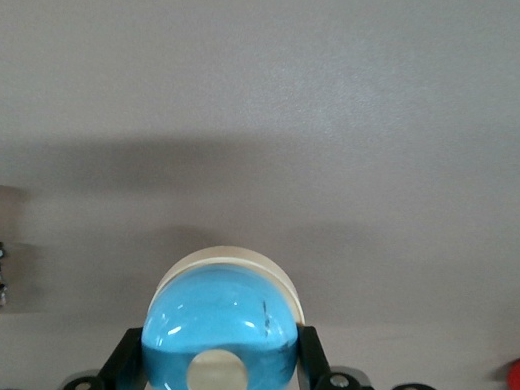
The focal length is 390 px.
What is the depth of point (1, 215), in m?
0.224
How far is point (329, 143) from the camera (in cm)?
21.7
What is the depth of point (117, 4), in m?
0.203
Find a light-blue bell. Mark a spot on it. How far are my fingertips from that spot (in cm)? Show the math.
Where the fingertips would meet: pixel (220, 344), depth ~ 16.4 cm
Light-blue bell: pixel (225, 316), depth ~ 12.9 cm
Forward = object depth - fingertip depth = 12.9 - 16.4 = -3.5 cm
Right of the fingertips ~ 0.4 cm
Down from the fingertips ~ -2.2 cm
Straight-line distance = sqrt(forward**2 + right**2 + down**2) = sqrt((-3.5)**2 + 0.4**2 + (-2.2)**2) = 4.2 cm
